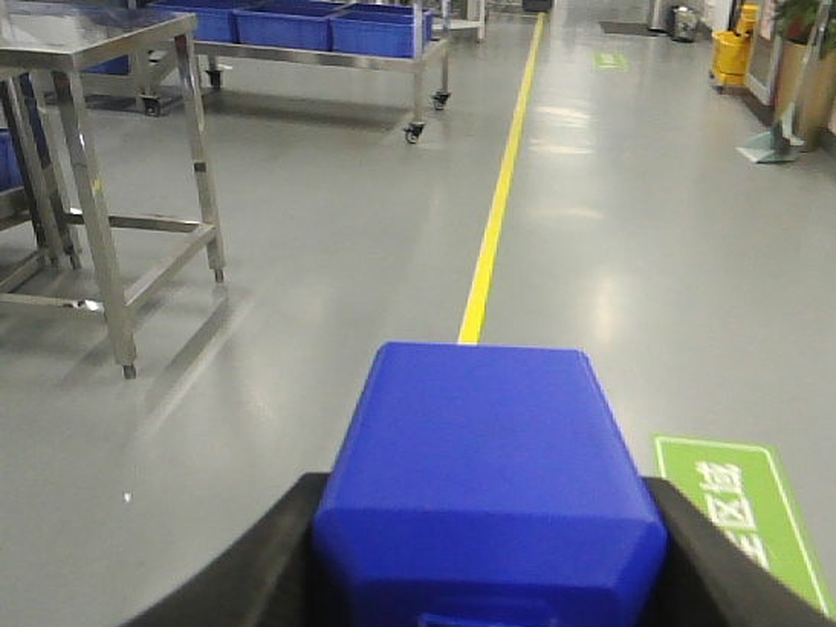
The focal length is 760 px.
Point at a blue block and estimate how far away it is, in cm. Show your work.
Position in the image: (491, 526)
Endpoints: (315, 551), (651, 504)
Apparent size = √((651 − 315)² + (551 − 504)²) = 339 px
Actual size ≈ 4.5 cm
Distance = focal length × actual size / apparent size = 760 × 4.5 / 339 = 10.1 cm
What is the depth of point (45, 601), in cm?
131.3
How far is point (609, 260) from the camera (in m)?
2.72
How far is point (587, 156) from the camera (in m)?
3.78
